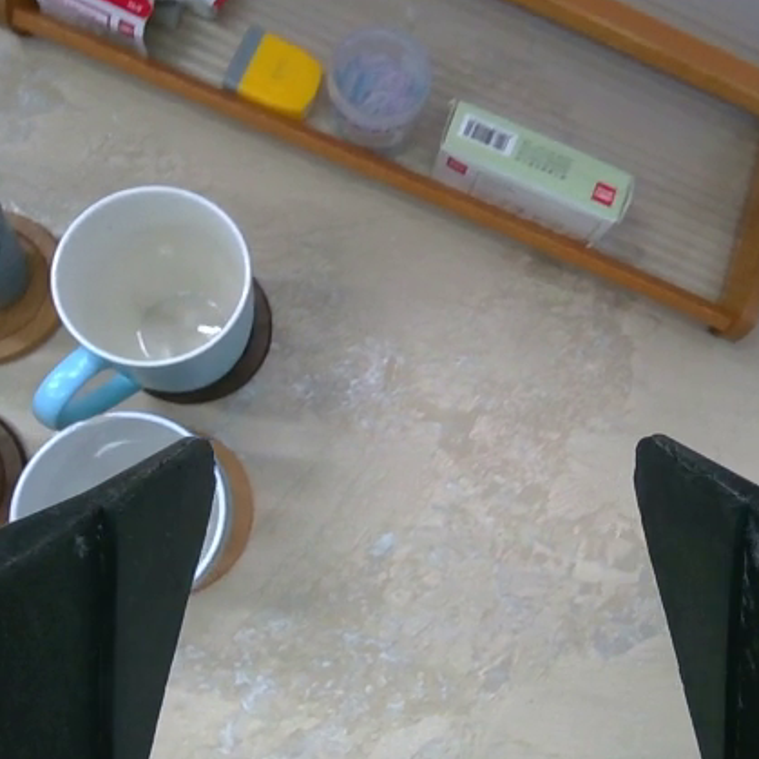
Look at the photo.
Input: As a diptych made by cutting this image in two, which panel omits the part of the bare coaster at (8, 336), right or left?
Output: Right
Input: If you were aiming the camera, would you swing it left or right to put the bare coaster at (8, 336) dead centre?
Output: Left
